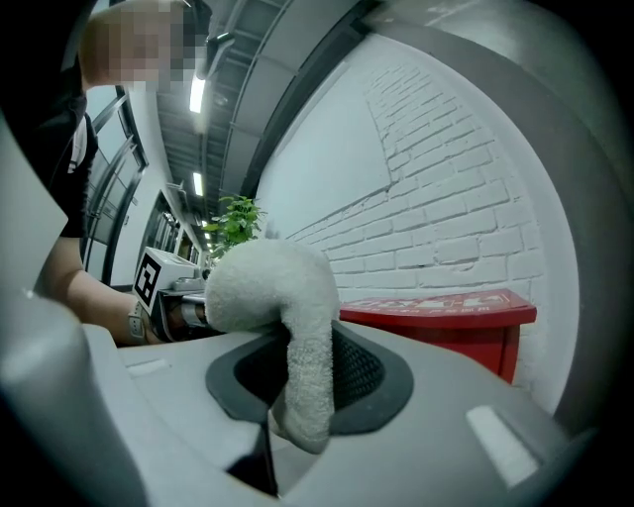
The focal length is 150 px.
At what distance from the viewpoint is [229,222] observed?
1226mm

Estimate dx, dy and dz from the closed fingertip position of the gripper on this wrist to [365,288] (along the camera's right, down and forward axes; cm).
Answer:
(18.9, 9.5, 42.7)

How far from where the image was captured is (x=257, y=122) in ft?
6.10

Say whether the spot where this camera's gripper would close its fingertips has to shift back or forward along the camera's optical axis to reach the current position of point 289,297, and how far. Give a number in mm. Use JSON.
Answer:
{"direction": "back", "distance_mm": 24}

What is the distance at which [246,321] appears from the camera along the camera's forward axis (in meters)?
0.09

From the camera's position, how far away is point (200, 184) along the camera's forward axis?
3.32m

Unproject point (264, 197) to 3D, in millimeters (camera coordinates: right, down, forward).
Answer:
(-828, -833, 2270)

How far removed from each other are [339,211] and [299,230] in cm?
39.9

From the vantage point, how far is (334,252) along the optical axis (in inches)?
28.04

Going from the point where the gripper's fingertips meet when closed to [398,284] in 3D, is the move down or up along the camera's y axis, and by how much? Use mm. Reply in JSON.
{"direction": "down", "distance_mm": 60}

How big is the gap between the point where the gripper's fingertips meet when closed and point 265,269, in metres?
0.05

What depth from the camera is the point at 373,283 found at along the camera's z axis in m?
0.51

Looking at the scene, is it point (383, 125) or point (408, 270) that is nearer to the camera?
point (408, 270)

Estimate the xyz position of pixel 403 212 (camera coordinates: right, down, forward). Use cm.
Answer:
(29.4, -12.4, 45.5)

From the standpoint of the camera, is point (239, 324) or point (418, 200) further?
point (418, 200)

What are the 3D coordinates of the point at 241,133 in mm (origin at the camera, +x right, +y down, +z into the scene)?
(-1278, -1976, 2007)

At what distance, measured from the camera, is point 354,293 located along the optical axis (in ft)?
1.88

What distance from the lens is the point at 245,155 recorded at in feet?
8.32

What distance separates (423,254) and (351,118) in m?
0.92

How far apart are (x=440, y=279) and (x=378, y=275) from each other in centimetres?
20.2

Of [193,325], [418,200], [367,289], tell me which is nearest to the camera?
[193,325]

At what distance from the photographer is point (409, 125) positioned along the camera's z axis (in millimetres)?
437

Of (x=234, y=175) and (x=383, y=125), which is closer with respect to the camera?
(x=383, y=125)

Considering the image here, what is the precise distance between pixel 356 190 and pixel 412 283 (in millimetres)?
462

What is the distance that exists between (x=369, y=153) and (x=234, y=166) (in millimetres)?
3285

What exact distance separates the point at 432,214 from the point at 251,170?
11.868 ft

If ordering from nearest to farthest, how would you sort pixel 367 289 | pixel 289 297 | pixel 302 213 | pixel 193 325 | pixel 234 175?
pixel 289 297 → pixel 193 325 → pixel 367 289 → pixel 302 213 → pixel 234 175
